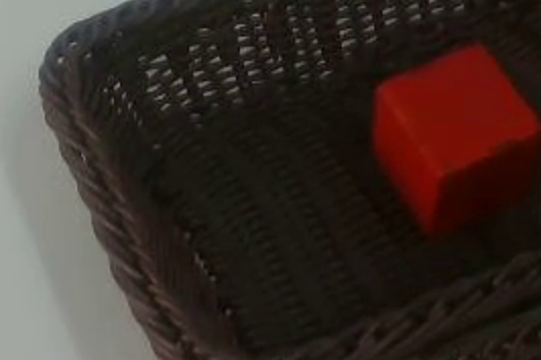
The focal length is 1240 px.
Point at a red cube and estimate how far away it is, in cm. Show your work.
Location: (456, 133)
Endpoints: (422, 67), (494, 211)
Span in pixels = √((494 - 422)² + (211 - 67)²) = 161 px
Physical span ≈ 6.6 cm
Distance from the camera = focal length · physical span / span in pixels = 1240 · 6.6 / 161 = 50.8 cm
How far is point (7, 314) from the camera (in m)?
0.516
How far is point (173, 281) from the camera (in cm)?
45.5
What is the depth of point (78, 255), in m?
0.533
